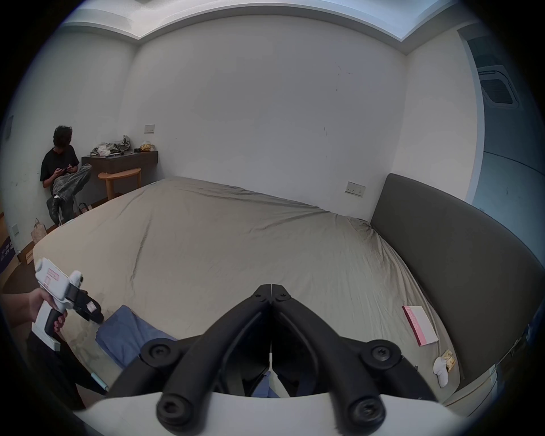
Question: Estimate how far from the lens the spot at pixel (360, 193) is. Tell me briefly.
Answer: Roughly 128.9 centimeters from the viewpoint.

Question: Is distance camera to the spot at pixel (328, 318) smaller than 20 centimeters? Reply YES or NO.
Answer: NO

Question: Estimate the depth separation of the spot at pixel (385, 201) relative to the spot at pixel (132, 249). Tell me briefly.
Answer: Something like 66.8 centimeters.

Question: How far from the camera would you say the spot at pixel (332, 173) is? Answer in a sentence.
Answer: The spot at pixel (332, 173) sits about 126.5 centimeters away.

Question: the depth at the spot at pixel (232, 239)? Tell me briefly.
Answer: 70.9 centimeters or so.

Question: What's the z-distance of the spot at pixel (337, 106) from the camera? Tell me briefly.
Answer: Around 103.6 centimeters.

